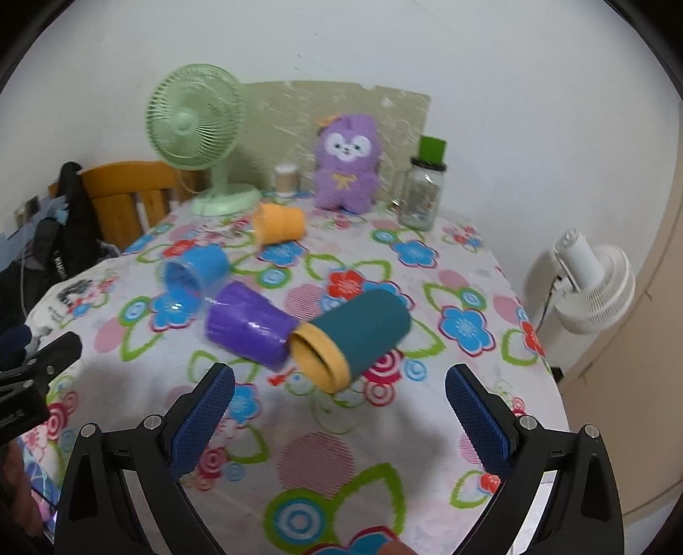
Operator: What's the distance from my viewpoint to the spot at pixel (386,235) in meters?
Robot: Approximately 0.472 m.
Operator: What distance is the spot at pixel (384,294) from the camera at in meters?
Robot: Approximately 0.260 m.
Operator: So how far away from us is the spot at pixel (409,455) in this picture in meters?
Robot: Approximately 0.183 m.
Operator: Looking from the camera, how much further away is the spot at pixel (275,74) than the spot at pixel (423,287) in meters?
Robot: Approximately 0.077 m.
